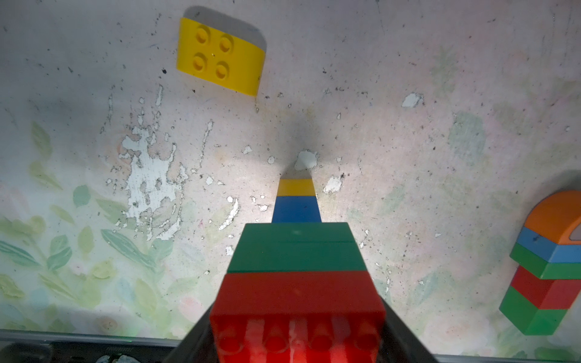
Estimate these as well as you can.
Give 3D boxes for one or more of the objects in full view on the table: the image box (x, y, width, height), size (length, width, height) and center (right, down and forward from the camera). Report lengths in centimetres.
yellow toy block: [176, 18, 89, 78]; [5.6, 3.0, 2.3]; [-4.9, -8.1, 15.0] cm

